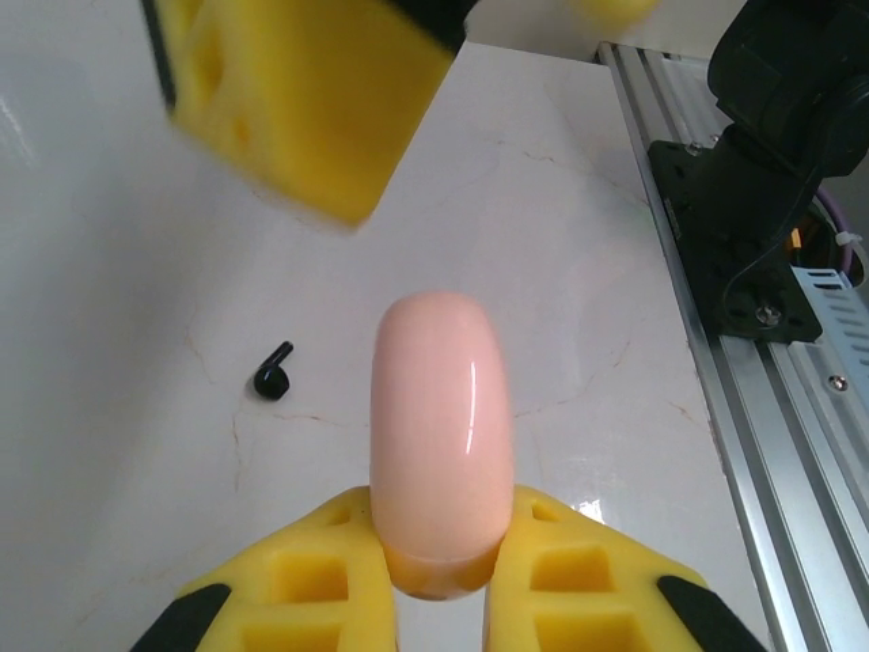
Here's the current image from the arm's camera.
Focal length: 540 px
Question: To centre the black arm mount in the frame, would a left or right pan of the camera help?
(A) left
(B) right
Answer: (B) right

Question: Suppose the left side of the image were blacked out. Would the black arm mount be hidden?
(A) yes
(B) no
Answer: (B) no

